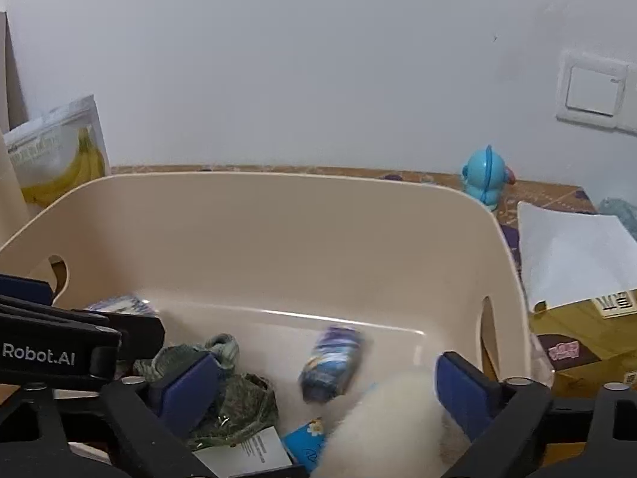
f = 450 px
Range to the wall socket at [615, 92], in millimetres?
443
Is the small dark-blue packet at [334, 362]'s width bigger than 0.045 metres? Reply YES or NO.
NO.
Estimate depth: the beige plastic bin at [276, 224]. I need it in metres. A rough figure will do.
0.31
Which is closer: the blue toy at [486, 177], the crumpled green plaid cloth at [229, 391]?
crumpled green plaid cloth
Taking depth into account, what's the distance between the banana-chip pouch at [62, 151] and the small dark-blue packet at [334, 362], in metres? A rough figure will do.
0.34
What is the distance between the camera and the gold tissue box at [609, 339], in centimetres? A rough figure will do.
23
